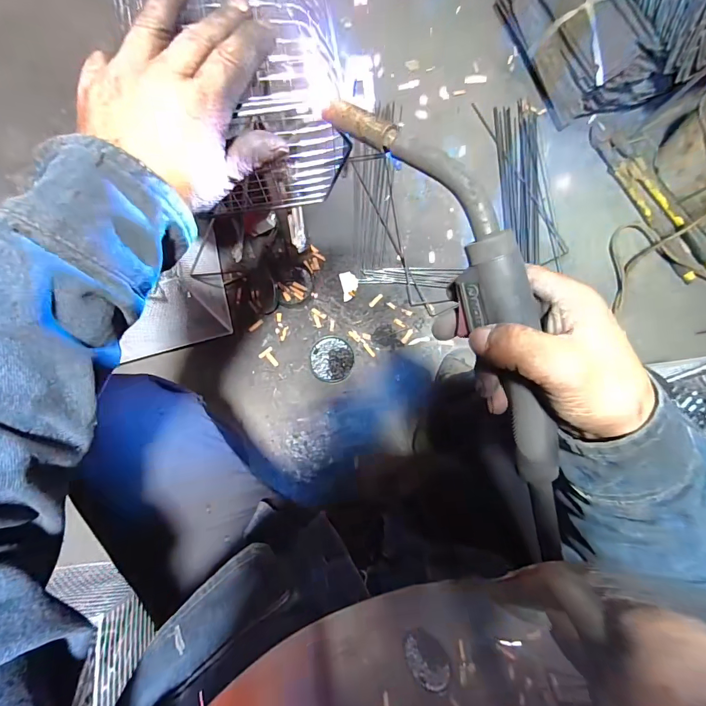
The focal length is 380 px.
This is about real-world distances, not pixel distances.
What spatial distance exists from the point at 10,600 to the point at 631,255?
110.4 cm

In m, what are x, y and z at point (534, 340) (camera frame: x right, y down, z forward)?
(0.095, -0.006, 0.200)

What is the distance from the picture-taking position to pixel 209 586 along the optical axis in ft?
0.826

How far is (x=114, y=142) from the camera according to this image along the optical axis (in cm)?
20.5

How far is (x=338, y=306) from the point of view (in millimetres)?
846

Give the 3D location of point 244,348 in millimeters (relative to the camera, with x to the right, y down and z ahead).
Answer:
(-237, -8, 831)

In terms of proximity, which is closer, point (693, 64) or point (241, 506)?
point (241, 506)

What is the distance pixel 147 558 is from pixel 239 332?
53.1 cm

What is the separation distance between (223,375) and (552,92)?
0.993 metres

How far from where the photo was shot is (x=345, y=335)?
2.736 ft

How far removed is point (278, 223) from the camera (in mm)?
813

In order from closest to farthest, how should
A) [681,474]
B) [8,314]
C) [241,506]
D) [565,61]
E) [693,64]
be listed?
[8,314] → [681,474] → [241,506] → [693,64] → [565,61]

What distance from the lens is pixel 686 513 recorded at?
0.774ft

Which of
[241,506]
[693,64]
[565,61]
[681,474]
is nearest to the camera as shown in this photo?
[681,474]

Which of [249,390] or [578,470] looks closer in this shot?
[578,470]

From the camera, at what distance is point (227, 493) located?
416mm

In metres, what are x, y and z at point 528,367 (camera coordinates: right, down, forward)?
(0.092, 0.008, 0.201)

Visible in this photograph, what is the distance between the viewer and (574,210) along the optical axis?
2.909 ft

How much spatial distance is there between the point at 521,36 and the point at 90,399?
1.150 metres

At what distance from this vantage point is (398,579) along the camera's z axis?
279mm

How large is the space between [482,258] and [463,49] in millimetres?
1012

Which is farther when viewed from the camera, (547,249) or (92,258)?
(547,249)

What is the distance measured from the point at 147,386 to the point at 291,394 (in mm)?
445
